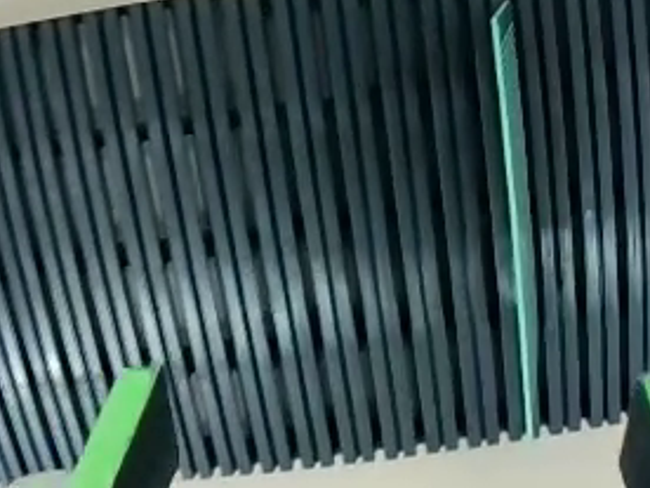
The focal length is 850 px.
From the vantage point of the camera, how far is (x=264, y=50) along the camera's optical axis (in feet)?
0.874

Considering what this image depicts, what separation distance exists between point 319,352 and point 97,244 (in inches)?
3.46

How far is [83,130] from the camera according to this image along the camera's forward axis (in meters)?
0.276

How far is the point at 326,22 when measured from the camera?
0.263 meters

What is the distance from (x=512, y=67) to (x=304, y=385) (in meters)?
0.135

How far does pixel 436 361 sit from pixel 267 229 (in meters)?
0.078

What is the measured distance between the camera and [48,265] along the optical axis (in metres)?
0.292

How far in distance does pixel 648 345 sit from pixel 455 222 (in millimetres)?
90

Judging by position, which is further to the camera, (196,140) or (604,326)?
(604,326)

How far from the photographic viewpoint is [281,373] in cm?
30.7

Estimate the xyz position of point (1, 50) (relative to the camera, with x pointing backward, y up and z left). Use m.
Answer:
(-0.269, 0.064, 0.112)

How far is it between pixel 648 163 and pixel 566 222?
0.036m

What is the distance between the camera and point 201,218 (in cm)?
28.6

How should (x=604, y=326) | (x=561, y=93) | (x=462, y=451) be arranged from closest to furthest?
1. (x=561, y=93)
2. (x=604, y=326)
3. (x=462, y=451)

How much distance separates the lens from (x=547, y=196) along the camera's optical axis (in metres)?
0.280

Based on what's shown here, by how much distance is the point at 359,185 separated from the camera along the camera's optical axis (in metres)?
0.281

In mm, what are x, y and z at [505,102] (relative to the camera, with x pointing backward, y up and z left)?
(-261, 45, -57)

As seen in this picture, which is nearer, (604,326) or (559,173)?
(559,173)

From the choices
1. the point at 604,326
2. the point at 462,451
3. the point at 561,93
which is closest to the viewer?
the point at 561,93

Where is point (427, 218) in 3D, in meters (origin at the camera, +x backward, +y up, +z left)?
(-0.284, 0.009, -0.035)

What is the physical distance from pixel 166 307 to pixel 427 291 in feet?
0.303

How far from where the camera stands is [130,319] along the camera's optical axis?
29.7cm

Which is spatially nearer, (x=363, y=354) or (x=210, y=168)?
(x=210, y=168)
